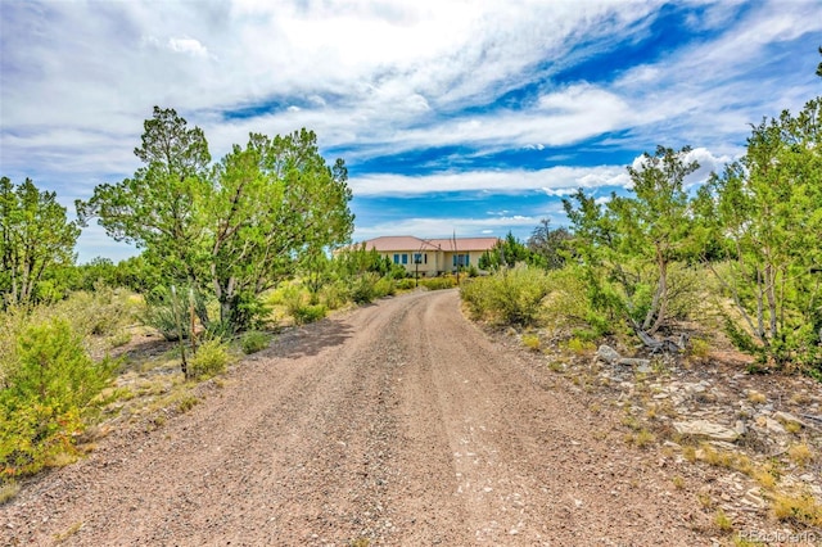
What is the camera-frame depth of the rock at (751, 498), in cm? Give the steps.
Opposite edges: (739, 502), (766, 502)
True size parallel to the image plane ≈ 25.1 cm
Size in the image = 766 - 739 = 27 px
Focal length ≈ 390 px
Depth = focal length · true size / size in the image = 390 · 25.1 / 27 = 362.6 cm
